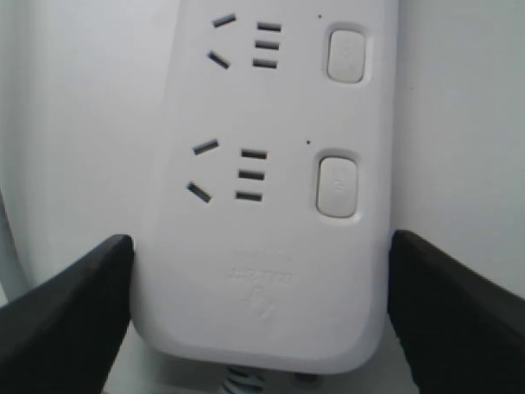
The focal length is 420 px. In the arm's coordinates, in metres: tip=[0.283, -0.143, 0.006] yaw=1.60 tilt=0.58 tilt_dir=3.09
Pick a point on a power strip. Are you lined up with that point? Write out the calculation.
Power strip: pixel (275, 248)
Where the gripper would land: (262, 280)
Offset right in the picture: about 0.003 m
Offset up in the picture: about 0.009 m
Picture right, in the arm's axes = (cos(yaw), sin(yaw)) = (cos(1.60), sin(1.60)) = (-0.029, 1.000)
Picture up, in the arm's axes = (-sin(yaw), cos(yaw)) = (-1.000, -0.029)
Move = offset right * picture right + offset up * picture up = 0.003 * (-0.029, 1.000) + 0.009 * (-1.000, -0.029) = (-0.009, 0.003) m
New position = tip + move = (0.283, -0.143) + (-0.009, 0.003) = (0.274, -0.140) m
Length of the move = sqrt((-0.009)^2 + 0.003^2) = 0.009 m
Lined up (within 0.02 m)? 0.009 < 0.02, so yes
